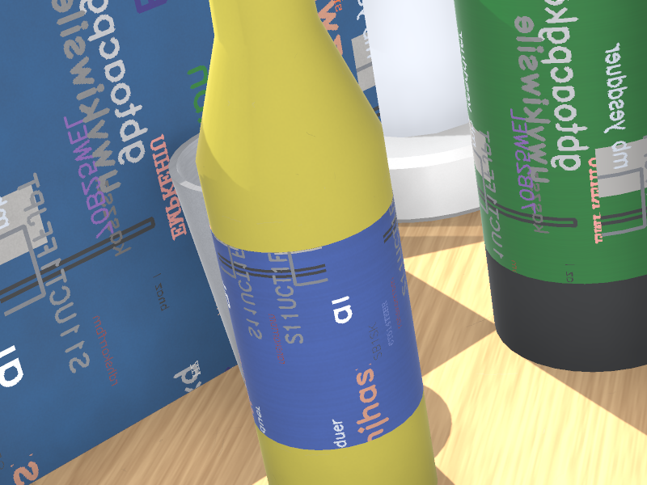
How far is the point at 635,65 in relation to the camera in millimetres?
495

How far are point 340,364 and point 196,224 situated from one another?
9.4 cm

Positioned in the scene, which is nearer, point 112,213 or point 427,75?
point 112,213

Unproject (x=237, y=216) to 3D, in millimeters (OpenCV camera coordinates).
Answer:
(-26, -8, 435)

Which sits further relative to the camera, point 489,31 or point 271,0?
point 489,31

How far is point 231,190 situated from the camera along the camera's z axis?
0.431 metres

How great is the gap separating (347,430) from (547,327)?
121 mm

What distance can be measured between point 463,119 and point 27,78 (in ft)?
0.848

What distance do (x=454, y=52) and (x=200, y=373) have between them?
20.4 cm

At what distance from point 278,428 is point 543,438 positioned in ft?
0.353

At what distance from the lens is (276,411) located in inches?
18.48

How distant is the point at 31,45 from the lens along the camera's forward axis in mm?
497

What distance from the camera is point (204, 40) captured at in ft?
1.783

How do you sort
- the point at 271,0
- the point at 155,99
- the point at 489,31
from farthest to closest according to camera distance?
the point at 155,99, the point at 489,31, the point at 271,0

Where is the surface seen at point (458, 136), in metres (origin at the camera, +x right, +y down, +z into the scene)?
(0.065, -0.051, 0.682)

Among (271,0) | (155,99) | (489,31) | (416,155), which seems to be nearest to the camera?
(271,0)

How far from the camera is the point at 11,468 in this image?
1.772 ft

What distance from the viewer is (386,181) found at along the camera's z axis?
0.448 meters

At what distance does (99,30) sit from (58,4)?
0.019 m

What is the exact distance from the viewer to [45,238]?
1.713ft

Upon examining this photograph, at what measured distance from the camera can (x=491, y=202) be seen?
54.7 centimetres

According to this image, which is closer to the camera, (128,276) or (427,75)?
(128,276)

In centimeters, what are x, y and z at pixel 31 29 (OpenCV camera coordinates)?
(-10.1, -7.4, 49.6)
